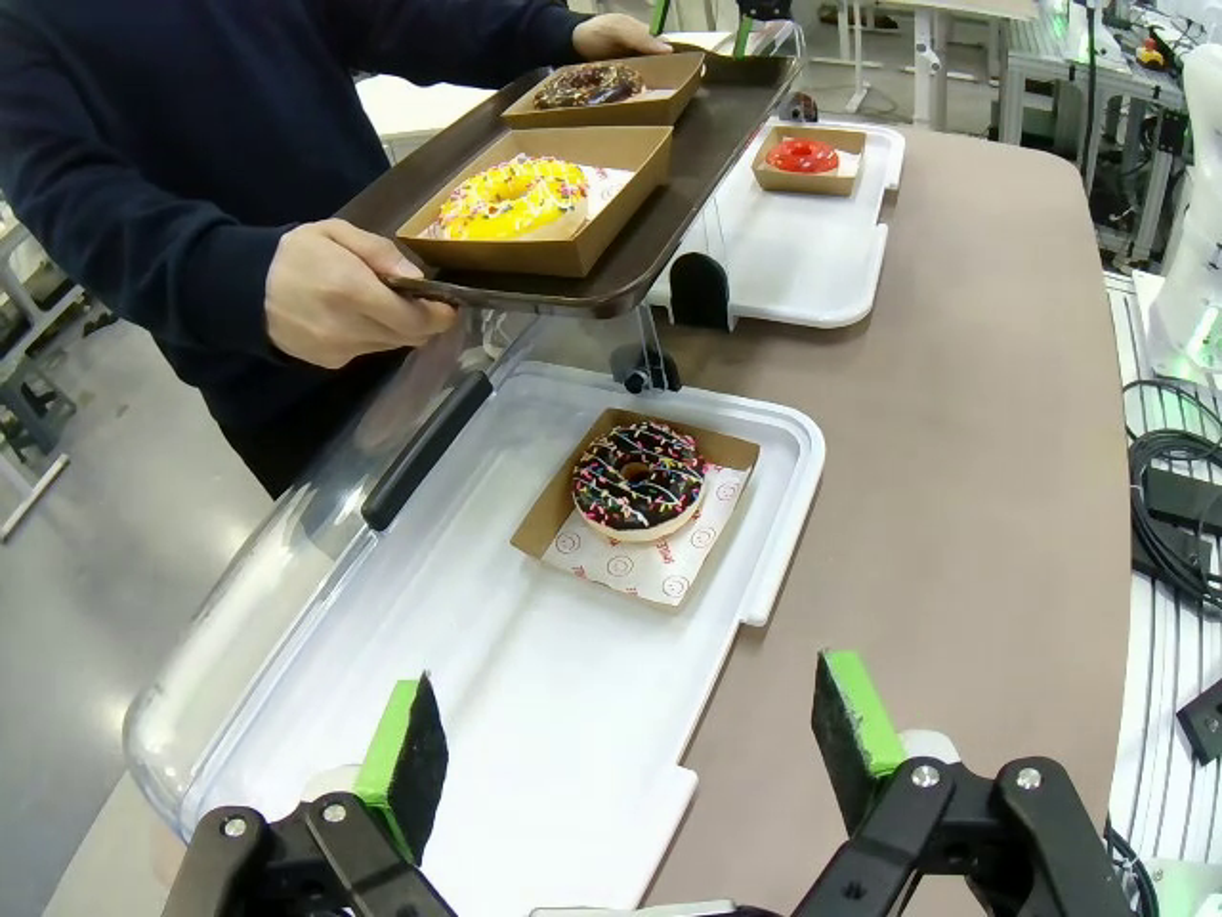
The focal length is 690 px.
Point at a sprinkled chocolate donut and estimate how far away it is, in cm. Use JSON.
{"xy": [638, 478], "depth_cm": 47.6}
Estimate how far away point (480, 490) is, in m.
0.541
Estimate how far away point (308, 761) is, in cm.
41.1
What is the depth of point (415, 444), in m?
0.305
